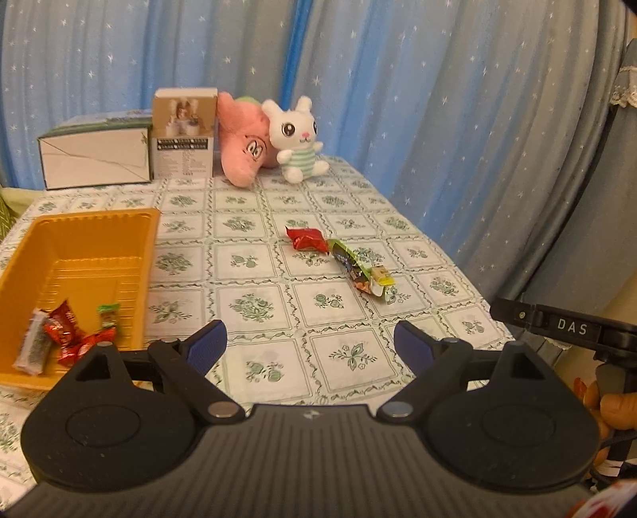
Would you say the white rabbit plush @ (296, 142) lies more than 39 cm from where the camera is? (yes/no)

yes

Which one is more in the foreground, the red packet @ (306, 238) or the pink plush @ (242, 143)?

the red packet

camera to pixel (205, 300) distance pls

34.4 cm

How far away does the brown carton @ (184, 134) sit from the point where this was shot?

52.9 cm

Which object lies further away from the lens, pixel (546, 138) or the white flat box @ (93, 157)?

pixel (546, 138)

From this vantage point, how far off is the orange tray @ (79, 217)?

32.0 cm

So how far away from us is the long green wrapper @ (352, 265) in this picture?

41.4 cm

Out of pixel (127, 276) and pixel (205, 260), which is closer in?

pixel (127, 276)

